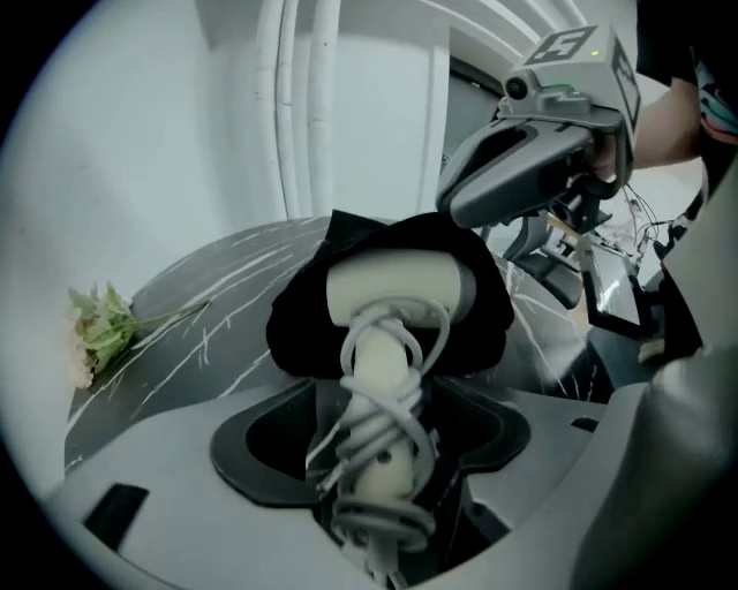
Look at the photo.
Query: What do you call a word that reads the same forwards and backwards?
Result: A word that reads the same both ways is called a palindrome.
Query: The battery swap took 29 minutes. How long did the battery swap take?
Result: The battery swap took 29 minutes.
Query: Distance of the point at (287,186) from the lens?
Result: 0.535 metres
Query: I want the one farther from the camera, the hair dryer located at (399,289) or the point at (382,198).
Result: the point at (382,198)
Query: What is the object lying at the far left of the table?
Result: A flower with green leaves
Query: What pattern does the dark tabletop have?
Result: White marble-like veins
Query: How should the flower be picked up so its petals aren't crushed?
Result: Gently, by the stem
